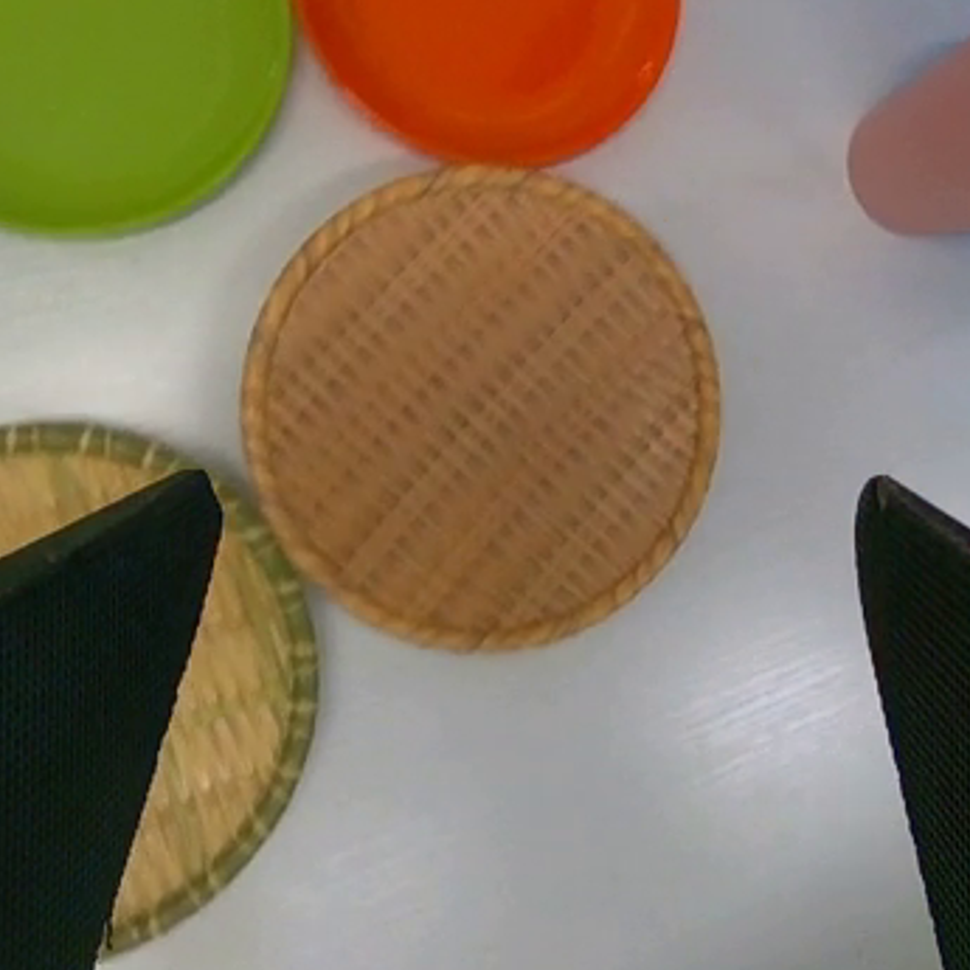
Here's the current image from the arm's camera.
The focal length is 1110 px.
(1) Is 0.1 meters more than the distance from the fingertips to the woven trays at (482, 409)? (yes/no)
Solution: No.
